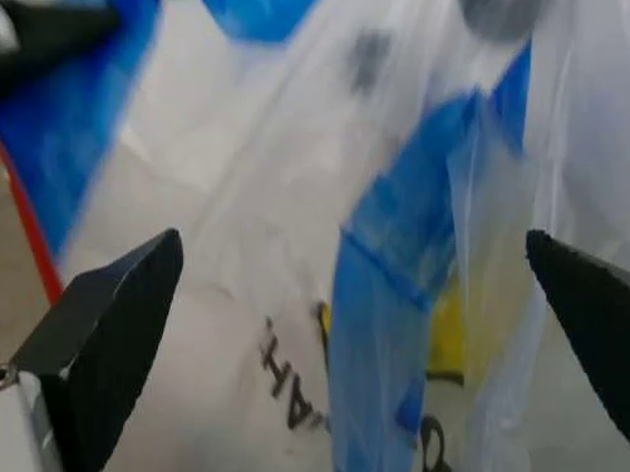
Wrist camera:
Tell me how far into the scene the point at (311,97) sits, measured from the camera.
0.352 metres
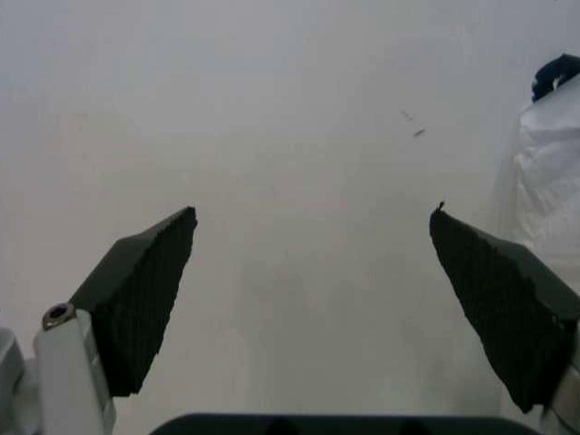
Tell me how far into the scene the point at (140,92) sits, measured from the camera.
0.316 metres
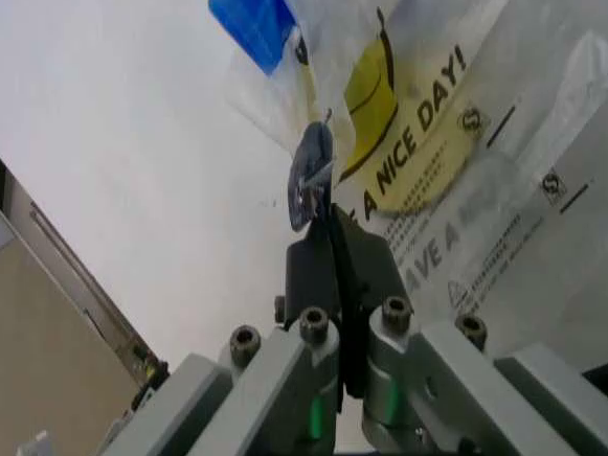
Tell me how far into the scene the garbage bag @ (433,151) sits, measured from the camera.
0.354 metres
